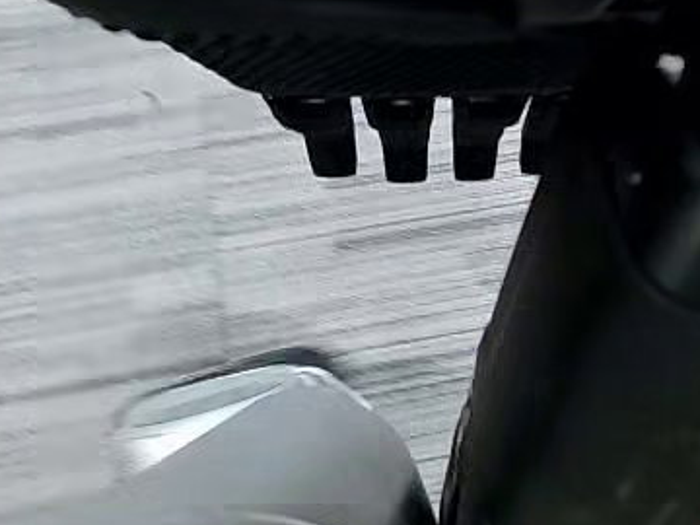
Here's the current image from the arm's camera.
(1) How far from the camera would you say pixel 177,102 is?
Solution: It's roughly 71.1 cm from the lens.
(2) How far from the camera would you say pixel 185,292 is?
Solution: It's roughly 65.8 cm from the lens.
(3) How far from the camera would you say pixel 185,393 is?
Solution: It's roughly 63.3 cm from the lens.
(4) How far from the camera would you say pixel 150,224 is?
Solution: It's roughly 68.0 cm from the lens.
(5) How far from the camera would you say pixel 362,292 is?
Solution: It's roughly 63.9 cm from the lens.
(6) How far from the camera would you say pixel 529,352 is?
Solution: It's roughly 5.8 cm from the lens.
